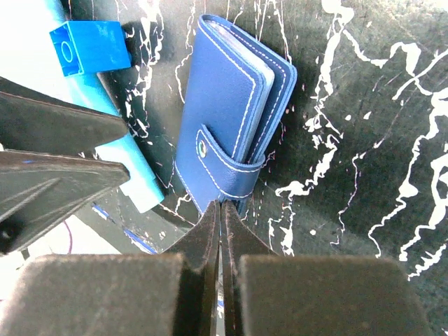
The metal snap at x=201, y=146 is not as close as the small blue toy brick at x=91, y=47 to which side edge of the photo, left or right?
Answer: left
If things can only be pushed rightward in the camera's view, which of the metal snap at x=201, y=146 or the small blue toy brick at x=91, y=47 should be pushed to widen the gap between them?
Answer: the metal snap
